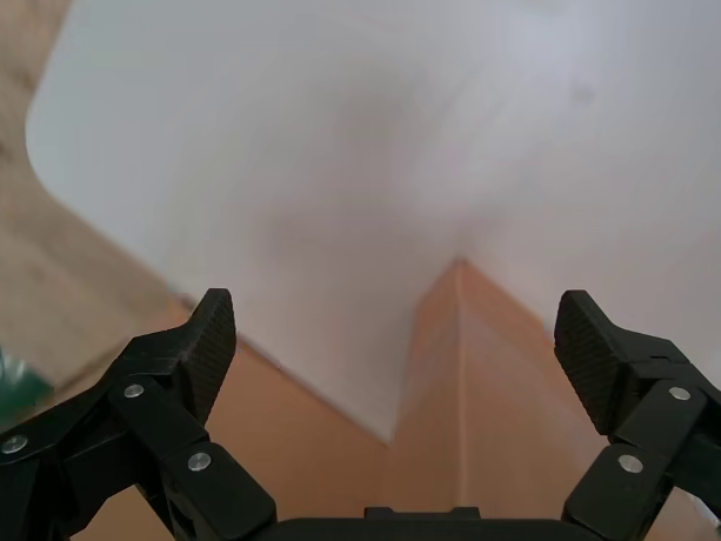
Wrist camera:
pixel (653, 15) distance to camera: 23.4 centimetres
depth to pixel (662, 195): 26.5 centimetres
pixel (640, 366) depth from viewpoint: 11.6 centimetres
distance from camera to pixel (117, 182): 31.1 centimetres
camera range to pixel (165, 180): 30.6 centimetres
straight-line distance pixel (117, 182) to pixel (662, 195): 30.9 centimetres
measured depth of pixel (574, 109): 25.6 centimetres
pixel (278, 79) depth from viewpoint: 27.2 centimetres
